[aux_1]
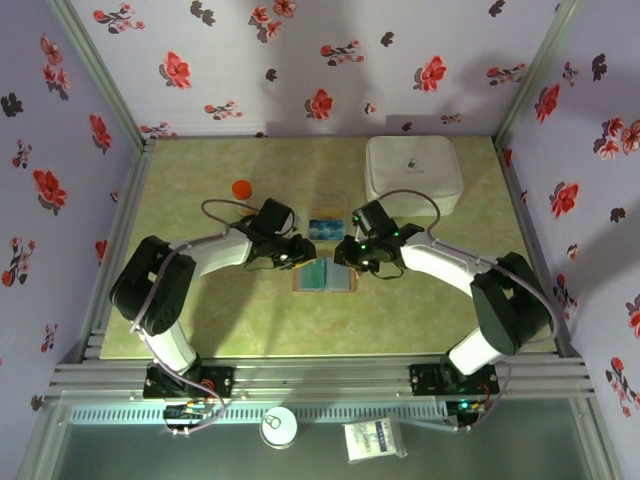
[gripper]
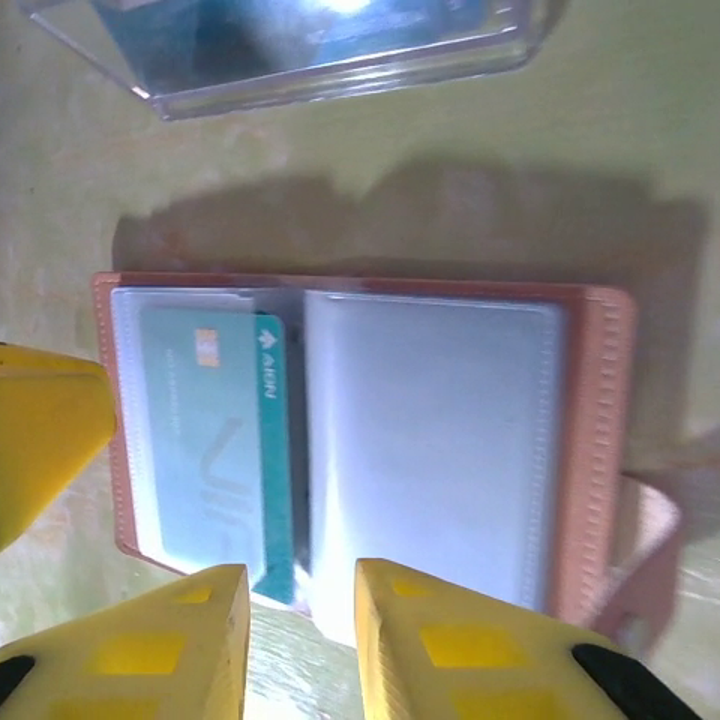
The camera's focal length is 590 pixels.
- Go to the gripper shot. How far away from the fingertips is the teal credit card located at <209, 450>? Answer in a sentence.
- Measured at the fingertips, my distance to the teal credit card located at <209, 450> is 8.6 cm.
